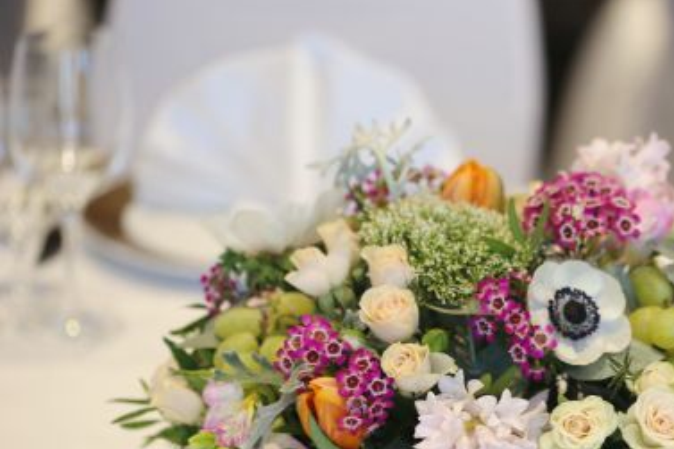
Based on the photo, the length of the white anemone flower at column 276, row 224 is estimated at 64 mm.
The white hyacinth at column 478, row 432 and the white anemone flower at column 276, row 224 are 188 mm apart.
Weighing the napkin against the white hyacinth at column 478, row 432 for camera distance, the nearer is the white hyacinth.
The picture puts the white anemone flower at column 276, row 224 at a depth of 1043 mm.
